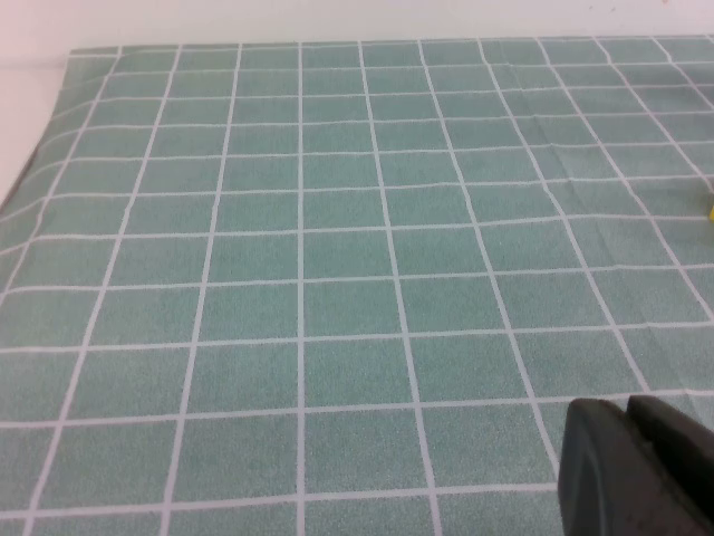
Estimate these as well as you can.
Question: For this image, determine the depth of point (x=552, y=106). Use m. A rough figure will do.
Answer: 0.47 m

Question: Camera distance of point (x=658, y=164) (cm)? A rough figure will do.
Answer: 41 cm

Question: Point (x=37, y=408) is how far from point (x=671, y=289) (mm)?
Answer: 287 mm

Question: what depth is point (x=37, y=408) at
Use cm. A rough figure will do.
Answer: 27 cm

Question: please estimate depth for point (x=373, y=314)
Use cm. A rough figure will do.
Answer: 31 cm

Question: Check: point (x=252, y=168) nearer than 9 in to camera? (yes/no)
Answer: no

